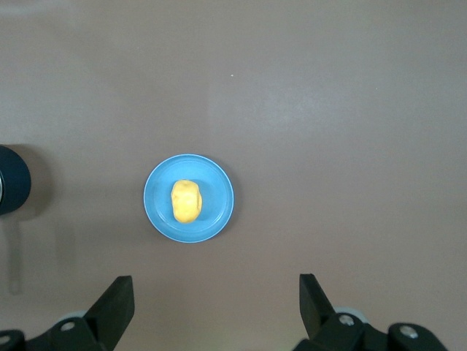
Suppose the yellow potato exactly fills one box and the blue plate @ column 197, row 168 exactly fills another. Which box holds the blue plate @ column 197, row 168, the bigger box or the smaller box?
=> the bigger box
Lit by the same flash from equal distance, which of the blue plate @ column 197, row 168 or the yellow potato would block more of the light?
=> the blue plate
